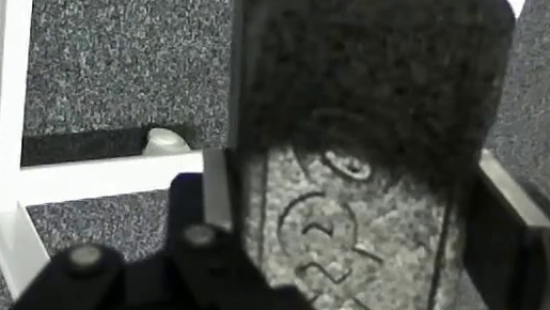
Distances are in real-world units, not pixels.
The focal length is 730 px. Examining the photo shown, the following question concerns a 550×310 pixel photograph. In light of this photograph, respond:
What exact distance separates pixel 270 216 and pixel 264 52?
35 millimetres

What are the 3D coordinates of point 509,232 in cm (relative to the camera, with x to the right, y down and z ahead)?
(4.3, 1.4, 14.1)

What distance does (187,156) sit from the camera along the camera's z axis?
3.873ft

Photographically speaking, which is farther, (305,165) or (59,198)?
(59,198)

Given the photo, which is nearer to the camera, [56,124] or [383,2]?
[383,2]

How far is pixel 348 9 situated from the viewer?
13.6cm

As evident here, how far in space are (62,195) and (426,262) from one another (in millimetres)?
974

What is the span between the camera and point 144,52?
113.2cm

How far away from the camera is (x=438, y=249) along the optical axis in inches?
6.18

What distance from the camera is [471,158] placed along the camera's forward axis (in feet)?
0.493

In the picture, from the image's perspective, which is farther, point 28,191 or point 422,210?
point 28,191

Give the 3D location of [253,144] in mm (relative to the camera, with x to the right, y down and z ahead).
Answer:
(-4, -2, 147)

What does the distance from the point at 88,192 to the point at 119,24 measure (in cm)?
26.1

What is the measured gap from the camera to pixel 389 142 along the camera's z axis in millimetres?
148

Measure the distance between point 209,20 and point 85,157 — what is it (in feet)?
0.985

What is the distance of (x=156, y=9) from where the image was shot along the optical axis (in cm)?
110.6

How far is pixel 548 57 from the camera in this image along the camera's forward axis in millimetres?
1723
